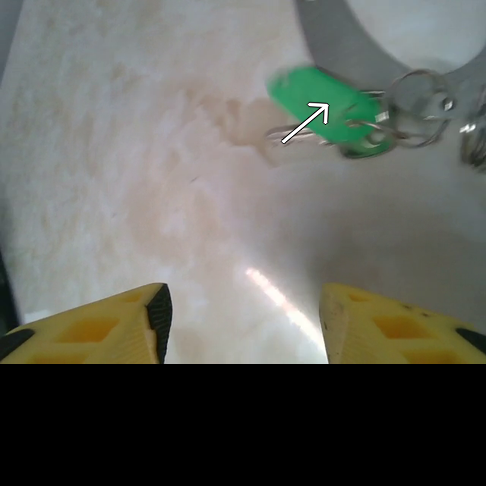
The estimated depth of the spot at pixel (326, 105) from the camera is 11.1 cm.
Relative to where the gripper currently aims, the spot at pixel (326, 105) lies 3.1 cm to the right and 5.1 cm up.
